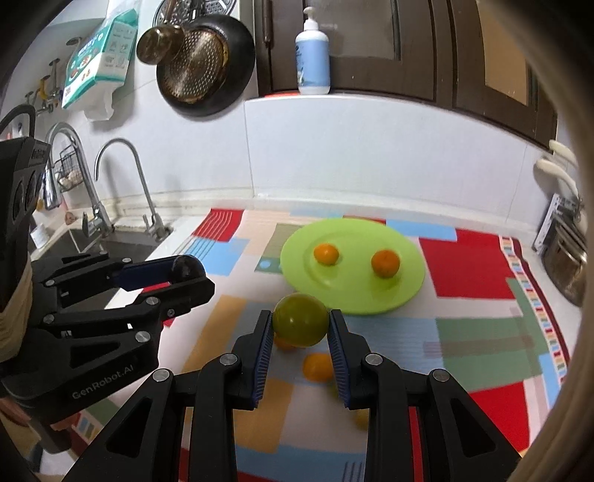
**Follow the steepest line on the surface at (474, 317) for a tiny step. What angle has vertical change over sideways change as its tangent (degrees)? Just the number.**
0

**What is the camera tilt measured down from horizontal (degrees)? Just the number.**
35

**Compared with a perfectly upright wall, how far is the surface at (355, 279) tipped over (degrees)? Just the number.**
89

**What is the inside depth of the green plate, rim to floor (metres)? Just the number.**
0.015

